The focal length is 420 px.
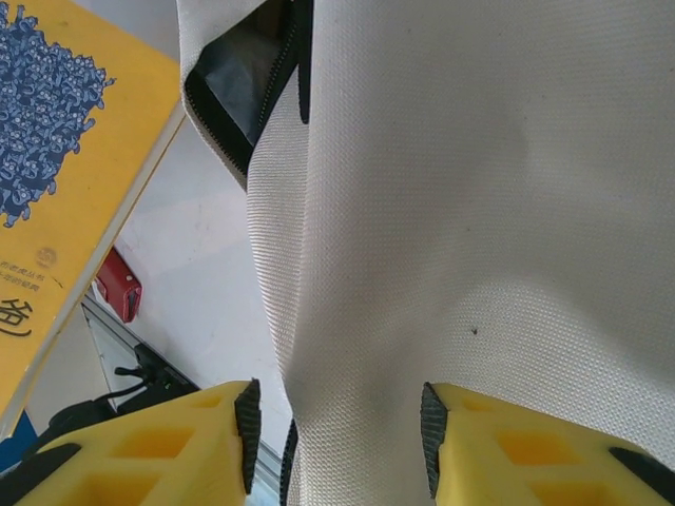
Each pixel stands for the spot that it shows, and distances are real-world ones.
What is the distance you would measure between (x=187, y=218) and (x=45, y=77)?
16.5cm

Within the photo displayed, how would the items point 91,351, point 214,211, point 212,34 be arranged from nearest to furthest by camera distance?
point 212,34
point 214,211
point 91,351

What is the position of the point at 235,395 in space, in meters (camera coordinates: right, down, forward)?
(-0.019, 0.028, 0.081)

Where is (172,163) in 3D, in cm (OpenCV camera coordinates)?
(-12.9, -7.0, 32.6)

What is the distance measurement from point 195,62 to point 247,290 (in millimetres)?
203

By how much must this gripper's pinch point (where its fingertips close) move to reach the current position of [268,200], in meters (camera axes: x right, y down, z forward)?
(-0.023, -0.050, 0.040)

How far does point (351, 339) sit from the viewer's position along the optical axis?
0.357ft

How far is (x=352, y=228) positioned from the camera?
106mm

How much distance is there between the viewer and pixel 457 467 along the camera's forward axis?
0.225 feet

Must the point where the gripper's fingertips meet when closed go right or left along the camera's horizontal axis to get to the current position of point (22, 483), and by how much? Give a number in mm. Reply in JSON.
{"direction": "left", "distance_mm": 43}

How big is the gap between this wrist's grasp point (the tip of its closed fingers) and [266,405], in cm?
29.2

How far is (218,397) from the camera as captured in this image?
0.081 m

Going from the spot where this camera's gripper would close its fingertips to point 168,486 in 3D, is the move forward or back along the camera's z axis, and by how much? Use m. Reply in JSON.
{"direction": "back", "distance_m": 0.039}

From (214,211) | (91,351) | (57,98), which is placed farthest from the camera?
(91,351)

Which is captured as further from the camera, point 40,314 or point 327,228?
point 40,314

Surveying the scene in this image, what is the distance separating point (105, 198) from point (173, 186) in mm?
155

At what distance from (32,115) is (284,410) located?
0.875ft

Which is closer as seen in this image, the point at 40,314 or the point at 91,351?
the point at 40,314

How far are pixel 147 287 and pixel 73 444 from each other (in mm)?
431

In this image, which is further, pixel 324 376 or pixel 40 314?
pixel 40 314

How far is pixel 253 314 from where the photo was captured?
32.2 centimetres

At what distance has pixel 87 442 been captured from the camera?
6.5 centimetres

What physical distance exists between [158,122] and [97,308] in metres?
0.547

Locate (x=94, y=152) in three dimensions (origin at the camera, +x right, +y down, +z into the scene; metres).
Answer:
(-0.110, -0.046, 0.188)

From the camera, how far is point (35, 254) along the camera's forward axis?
0.187 meters

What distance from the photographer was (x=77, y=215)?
0.188 m

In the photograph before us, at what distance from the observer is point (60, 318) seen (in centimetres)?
19.5
